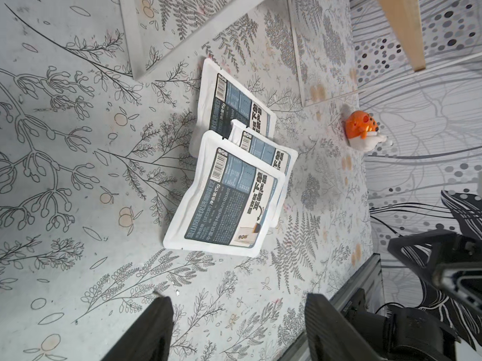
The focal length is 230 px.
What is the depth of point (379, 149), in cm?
68.6
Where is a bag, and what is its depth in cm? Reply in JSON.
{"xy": [226, 101], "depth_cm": 23.9}
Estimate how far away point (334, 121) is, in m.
0.50
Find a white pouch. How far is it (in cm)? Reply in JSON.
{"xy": [223, 214], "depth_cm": 21.4}
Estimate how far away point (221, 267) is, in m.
0.23
